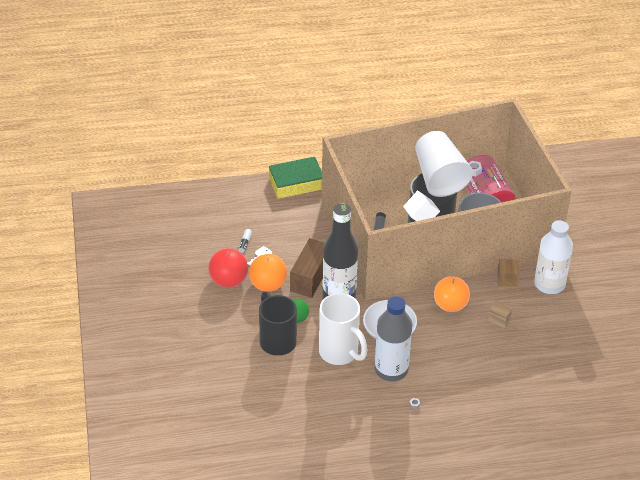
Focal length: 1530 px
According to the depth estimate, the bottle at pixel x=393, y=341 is 2.55 meters from the camera.
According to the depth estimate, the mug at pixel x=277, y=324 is 2.60 meters from the camera.
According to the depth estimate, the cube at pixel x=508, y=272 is 2.76 meters from the camera.
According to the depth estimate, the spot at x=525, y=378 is 2.64 meters from the camera.
